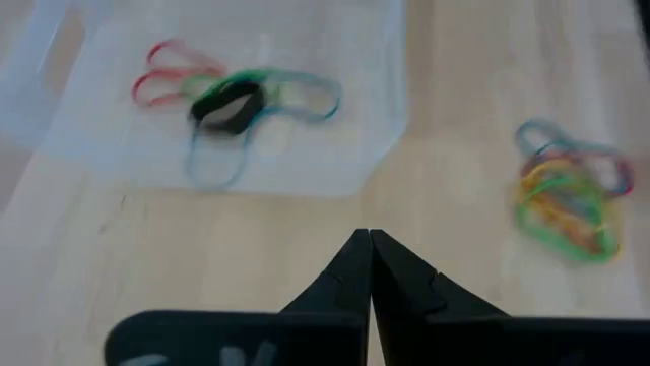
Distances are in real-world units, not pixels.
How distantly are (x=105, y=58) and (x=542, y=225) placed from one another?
13.81 inches

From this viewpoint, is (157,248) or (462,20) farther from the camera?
(462,20)

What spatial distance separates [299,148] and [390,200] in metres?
0.074

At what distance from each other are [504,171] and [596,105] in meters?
0.106

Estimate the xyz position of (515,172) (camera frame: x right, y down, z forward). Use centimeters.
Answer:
(13.6, -1.0, 23.8)

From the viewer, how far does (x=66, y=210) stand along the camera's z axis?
216mm

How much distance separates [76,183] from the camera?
0.731 feet

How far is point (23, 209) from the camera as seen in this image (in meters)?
0.215

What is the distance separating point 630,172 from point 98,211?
378mm

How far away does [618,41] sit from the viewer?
0.286 meters

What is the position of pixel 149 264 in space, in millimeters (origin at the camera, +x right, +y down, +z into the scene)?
(-112, 49, 206)

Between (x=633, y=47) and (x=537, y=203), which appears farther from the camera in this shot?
(x=633, y=47)

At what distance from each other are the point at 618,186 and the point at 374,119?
183 millimetres

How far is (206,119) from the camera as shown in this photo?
0.227 meters

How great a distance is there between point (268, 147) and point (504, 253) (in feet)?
0.576

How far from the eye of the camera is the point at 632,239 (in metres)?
0.223

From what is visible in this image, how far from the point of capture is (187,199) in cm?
22.1

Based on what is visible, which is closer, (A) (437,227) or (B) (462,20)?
(A) (437,227)

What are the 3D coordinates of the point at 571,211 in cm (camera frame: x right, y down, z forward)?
(16.8, 1.7, 22.5)

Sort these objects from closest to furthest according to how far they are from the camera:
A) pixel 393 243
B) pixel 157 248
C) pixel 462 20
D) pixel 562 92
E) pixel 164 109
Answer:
pixel 393 243, pixel 157 248, pixel 164 109, pixel 562 92, pixel 462 20

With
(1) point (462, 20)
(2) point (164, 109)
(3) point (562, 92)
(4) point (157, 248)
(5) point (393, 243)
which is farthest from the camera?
(1) point (462, 20)

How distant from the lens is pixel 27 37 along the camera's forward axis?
26.4 centimetres

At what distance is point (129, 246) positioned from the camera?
209 mm
